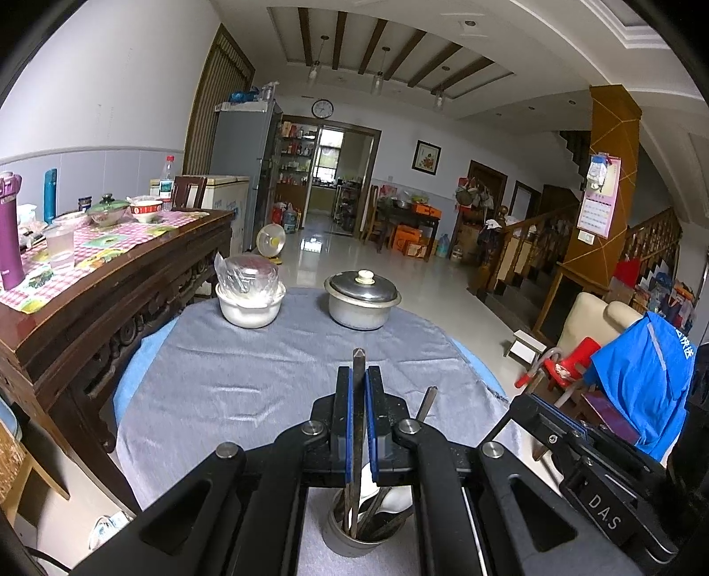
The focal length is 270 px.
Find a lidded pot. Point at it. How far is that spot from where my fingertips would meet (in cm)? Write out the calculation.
Where the fingertips would meet: at (353, 375), depth: about 13.1 cm
Lidded pot: at (361, 301), depth: about 70.4 cm
Forward = object depth - fingertip depth = 70.4 - 13.1 = 57.3 cm
Right of the fingertips: about 2.0 cm
Down from the fingertips: about -4.1 cm
Total distance = sqrt(forward^2 + right^2 + down^2) = sqrt(57.3^2 + 2.0^2 + (-4.1)^2) = 57.5 cm
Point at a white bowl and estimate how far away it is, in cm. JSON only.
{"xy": [251, 306], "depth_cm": 59.8}
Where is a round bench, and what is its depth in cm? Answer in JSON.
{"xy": [266, 381], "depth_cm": 50.1}
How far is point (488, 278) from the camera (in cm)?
322.1
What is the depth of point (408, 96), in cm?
351.0
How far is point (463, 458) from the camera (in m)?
0.068
